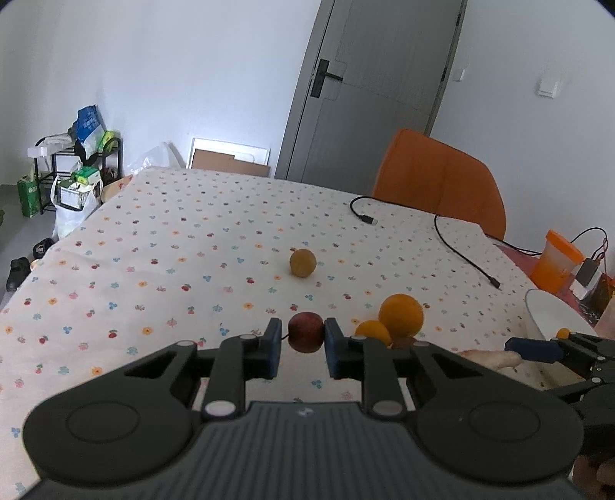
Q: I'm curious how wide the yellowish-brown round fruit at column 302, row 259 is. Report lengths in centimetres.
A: 2.4 centimetres
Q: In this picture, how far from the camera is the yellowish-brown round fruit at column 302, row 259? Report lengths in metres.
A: 0.258 metres
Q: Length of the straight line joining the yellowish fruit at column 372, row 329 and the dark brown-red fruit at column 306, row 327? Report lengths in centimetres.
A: 8.1 centimetres
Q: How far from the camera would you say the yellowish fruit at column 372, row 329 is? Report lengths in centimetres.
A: 19.9 centimetres
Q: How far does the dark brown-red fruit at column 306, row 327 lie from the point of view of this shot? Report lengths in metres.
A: 0.137 metres
